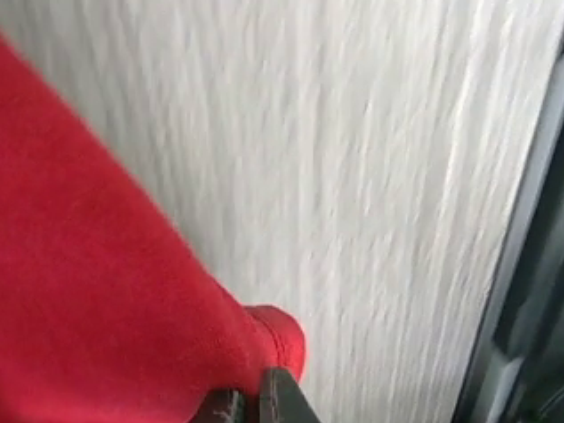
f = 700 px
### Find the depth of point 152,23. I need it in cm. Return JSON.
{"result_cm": 15.8}

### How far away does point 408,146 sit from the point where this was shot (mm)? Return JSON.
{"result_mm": 209}

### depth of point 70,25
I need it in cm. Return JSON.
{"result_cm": 15.2}

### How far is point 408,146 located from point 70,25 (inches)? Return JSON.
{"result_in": 4.0}

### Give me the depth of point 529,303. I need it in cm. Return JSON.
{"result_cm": 28.2}

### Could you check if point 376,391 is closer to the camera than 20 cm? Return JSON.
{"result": false}

